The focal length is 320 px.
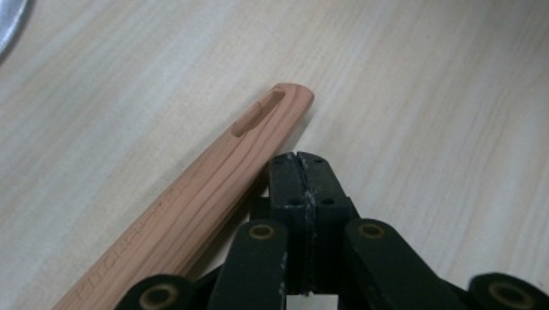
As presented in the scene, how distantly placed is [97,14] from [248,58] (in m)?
0.060

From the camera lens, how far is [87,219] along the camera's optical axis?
0.109 metres

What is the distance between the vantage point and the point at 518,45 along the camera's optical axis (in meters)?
0.154

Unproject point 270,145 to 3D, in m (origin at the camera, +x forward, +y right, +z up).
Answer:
(0.101, -0.001, 0.003)

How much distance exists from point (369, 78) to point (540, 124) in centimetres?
8.2

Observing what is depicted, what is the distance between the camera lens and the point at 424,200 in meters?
0.126

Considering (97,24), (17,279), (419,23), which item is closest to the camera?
(17,279)

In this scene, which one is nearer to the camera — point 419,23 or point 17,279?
point 17,279

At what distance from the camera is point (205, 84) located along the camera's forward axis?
0.406 feet

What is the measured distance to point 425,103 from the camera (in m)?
0.137

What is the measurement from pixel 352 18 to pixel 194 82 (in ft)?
0.242

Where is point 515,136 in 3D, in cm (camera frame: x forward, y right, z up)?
(14.1, 10.5, 0.8)

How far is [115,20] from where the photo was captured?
123 mm

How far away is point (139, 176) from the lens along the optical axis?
0.115m

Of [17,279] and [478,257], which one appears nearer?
[17,279]

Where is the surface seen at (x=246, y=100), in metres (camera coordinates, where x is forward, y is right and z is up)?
(0.125, -0.011, 0.021)

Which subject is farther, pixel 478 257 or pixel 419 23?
pixel 419 23

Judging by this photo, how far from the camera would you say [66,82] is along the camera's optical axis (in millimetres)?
117

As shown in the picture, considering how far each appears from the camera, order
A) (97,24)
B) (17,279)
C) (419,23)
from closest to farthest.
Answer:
(17,279) < (97,24) < (419,23)

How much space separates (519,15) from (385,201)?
12.1 cm

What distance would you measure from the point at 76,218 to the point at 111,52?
0.062 metres

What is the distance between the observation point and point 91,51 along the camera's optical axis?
120mm
